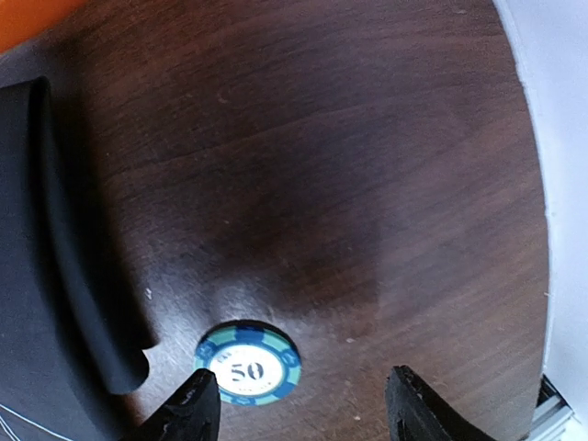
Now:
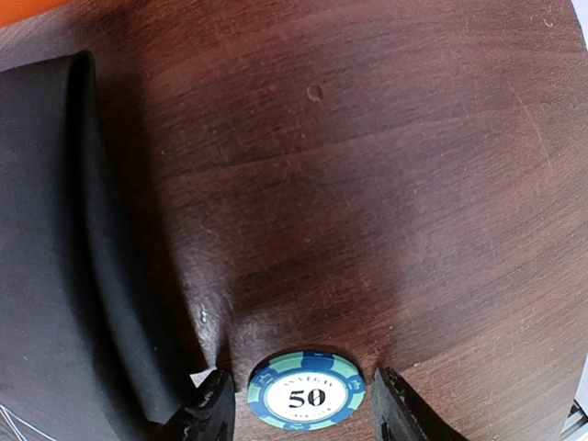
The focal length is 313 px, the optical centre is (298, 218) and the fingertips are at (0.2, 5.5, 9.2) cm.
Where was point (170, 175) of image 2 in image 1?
[114, 173]
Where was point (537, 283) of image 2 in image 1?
[469, 261]
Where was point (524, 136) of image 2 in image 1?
[434, 118]
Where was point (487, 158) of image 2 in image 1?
[394, 141]
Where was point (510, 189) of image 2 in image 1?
[422, 169]
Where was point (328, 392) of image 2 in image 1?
[265, 366]
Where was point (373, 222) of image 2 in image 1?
[282, 204]
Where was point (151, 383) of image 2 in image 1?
[108, 355]
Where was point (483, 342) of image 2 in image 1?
[418, 319]
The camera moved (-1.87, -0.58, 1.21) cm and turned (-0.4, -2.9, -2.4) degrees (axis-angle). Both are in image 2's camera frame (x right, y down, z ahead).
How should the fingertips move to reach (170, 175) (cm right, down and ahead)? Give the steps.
Same point in image 1: (114, 173)
Lens distortion: too large to triangulate
Depth ≈ 7.2 cm
Right of the camera ≈ -3.2 cm
Down from the camera ≈ -1.0 cm
From the fingertips = (right, down, depth) - fingertips = (-3.2, -1.0, 7.2) - (0.2, 5.5, 9.2) = (-3.4, -6.5, -2.0) cm
Would the fingertips close on that exact spot? no
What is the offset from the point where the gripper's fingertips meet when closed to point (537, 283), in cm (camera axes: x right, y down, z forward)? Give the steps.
Same point in image 1: (469, 261)
Lens distortion: too large to triangulate
Depth ≈ 8.9 cm
Right of the camera ≈ 8.8 cm
Down from the camera ≈ 2.4 cm
From the fingertips = (right, down, depth) - fingertips = (8.8, 2.4, 8.9) - (0.2, 5.5, 9.2) = (8.6, -3.1, -0.3) cm
Would the fingertips close on that exact spot? no
